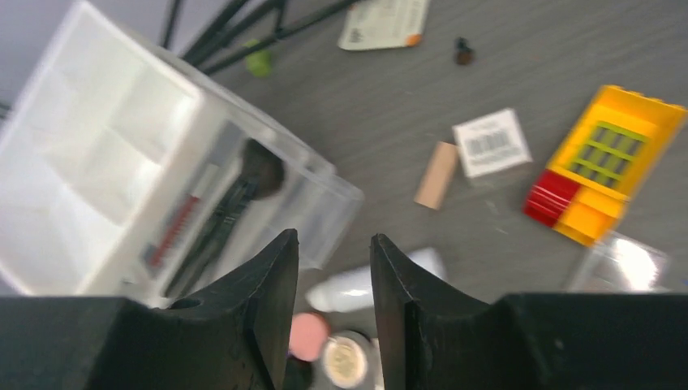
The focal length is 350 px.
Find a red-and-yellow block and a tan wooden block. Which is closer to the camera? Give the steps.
Red-and-yellow block: at (604, 174), depth ≈ 32.9 cm
Tan wooden block: at (436, 174), depth ≈ 39.4 cm
Depths: 32.9 < 39.4
Closer: red-and-yellow block
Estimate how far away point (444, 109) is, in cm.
41.7
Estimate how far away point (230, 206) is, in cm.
33.9
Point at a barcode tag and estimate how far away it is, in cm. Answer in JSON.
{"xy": [492, 142], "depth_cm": 34.0}
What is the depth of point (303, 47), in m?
0.53
